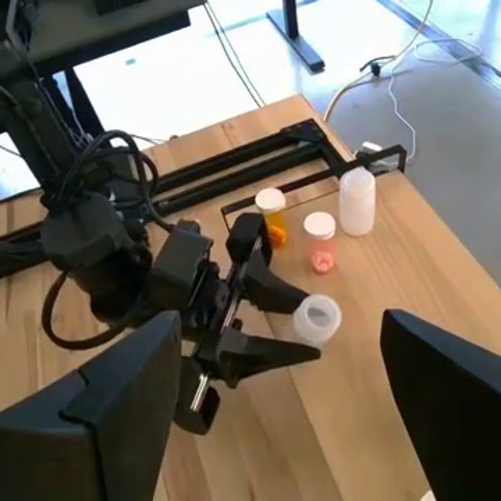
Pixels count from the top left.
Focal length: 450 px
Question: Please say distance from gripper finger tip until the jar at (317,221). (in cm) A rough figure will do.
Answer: 31 centimeters

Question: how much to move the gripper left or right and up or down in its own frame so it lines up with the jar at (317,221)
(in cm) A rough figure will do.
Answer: right: 5 centimeters and down: 6 centimeters

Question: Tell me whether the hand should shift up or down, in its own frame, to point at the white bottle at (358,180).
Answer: down

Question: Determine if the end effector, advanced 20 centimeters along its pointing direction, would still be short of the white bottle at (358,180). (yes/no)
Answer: yes

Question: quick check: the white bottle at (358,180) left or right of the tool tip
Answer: right

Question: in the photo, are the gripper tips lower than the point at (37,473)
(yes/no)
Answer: no

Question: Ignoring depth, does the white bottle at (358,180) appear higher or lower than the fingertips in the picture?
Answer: higher

